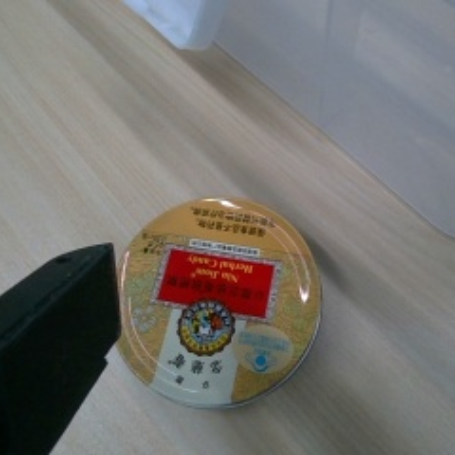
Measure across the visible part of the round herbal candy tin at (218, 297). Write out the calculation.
Actual size ≈ 6.8 cm
Endpoints: (218, 200), (218, 406)
Size in pixels = 406 - 200 = 206 px
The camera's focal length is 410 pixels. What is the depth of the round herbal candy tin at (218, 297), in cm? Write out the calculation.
Depth = focal length · actual size / size in pixels = 410 · 6.8 / 206 = 13.5 cm
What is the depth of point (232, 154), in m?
0.183
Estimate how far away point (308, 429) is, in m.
0.141
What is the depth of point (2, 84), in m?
0.200
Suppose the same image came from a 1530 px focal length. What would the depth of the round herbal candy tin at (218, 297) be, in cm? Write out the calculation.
Depth = focal length · actual size / size in pixels = 1530 · 6.8 / 206 = 50.5 cm
